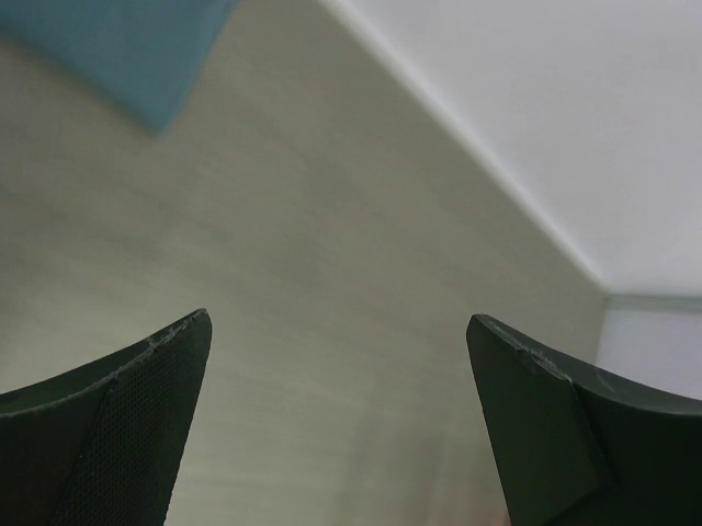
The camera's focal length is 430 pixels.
**Quick one: depth of the spot at pixel column 553, row 124?
A. 0.899 metres
B. 1.505 metres
C. 2.521 metres
D. 0.537 metres**
D.

**Quick one: depth of the spot at pixel column 443, row 500?
A. 0.559 metres
B. 0.143 metres
C. 0.283 metres**
A.

**Quick one: depth of the spot at pixel column 642, row 365?
A. 0.868 metres
B. 1.249 metres**
A.

**Quick one: depth of the spot at pixel column 491, row 246?
A. 1.166 metres
B. 0.633 metres**
B.

**Quick one: depth of the spot at pixel column 684, row 77?
A. 0.610 metres
B. 0.422 metres**
B.

**Quick one: depth of the spot at pixel column 71, row 208?
A. 0.143 metres
B. 0.299 metres
C. 0.069 metres**
B.

**What's the spatial distance between the spot at pixel column 71, row 208 and the spot at pixel column 553, row 124?
A. 0.182 metres
B. 0.527 metres
C. 0.107 metres
D. 0.309 metres**
B.

